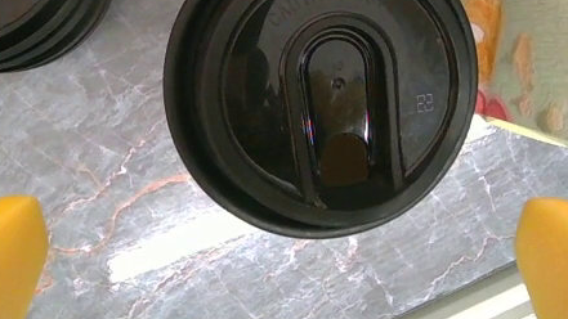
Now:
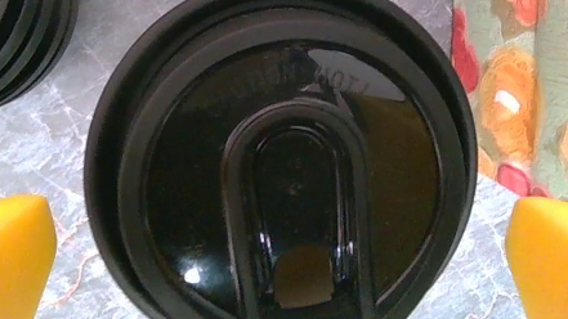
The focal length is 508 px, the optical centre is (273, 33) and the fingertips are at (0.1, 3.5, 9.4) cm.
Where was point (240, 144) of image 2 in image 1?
[295, 48]
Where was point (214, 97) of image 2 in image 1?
[274, 10]
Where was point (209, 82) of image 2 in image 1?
out of view
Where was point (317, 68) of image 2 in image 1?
out of view
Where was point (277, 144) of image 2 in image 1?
[322, 49]
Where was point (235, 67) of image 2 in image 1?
out of view
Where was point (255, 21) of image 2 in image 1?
out of view
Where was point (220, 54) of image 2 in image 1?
out of view
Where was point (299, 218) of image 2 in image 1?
[340, 110]
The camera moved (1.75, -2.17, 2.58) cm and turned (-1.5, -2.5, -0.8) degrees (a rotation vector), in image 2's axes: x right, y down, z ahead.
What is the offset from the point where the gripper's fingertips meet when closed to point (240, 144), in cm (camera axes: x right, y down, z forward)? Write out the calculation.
Same point in image 1: (295, 48)
Lens distortion: small
Without the rotation = (295, 48) rotated by (1.5, 2.5, 0.8) degrees = (317, 35)
Shift in y = 35 - 144 = -109 px
Pixels from centre = 35 - 33 = 2 px
Depth = (focal length * move down - pixels from centre * move ahead) / shift = (508 * (-2.17) - 2 * 2.58) / (-109) = (-1102.36 - 5.16) / (-109) = -1107.52 / (-109) = 10.2 cm
Right of the camera = (x - centre x) * depth / focal length = (240 - 273) * 10.2 / 508 = -0.7 cm
Down from the camera = (y - centre y) * depth / focal length = (144 - 33) * 10.2 / 508 = 2.2 cm
Offset = (right, down, depth) - fingertips = (-0.7, 2.2, 10.2) - (0.1, 3.5, 9.4) = (-0.8, -1.3, 0.8) cm
Between the fingers? maybe
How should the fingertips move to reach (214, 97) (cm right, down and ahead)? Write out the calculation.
Same point in image 1: (274, 10)
Lens distortion: small
Without the rotation = (274, 10) rotated by (1.5, 2.5, 0.8) degrees = (297, -3)
Shift in y = -3 - 97 = -100 px
Pixels from centre = -3 - 33 = -36 px
Depth = (focal length * move down - pixels from centre * move ahead) / shift = (508 * (-2.17) - (-36) * 2.58) / (-100) = (-1102.36 - (-92.88)) / (-100) = -1009.48 / (-100) = 10.1 cm
Right of the camera = (x - centre x) * depth / focal length = (214 - 273) * 10.1 / 508 = -1.2 cm
Down from the camera = (y - centre y) * depth / focal length = (97 - 33) * 10.1 / 508 = 1.3 cm
Offset = (right, down, depth) - fingertips = (-1.2, 1.3, 10.1) - (0.1, 3.5, 9.4) = (-1.3, -2.2, 0.7) cm
Between the fingers? no
